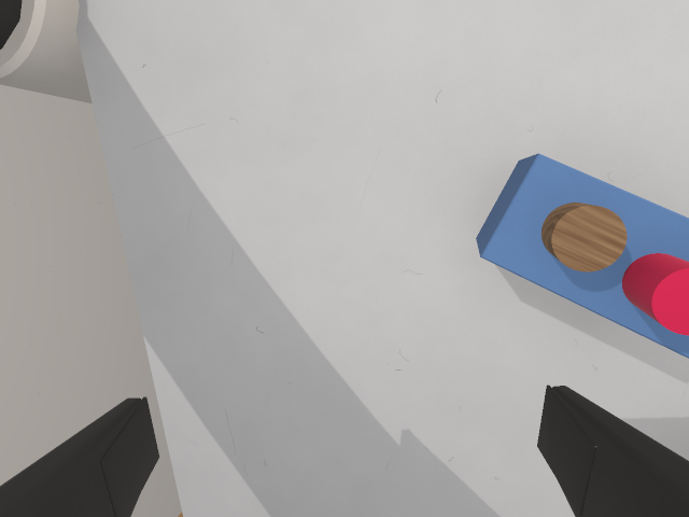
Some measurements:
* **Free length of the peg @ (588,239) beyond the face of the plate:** 16 millimetres
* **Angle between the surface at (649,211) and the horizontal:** 0 deg
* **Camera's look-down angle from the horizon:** 71 deg
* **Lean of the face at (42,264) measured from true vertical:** 0 deg
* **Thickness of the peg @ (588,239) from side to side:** 18 millimetres
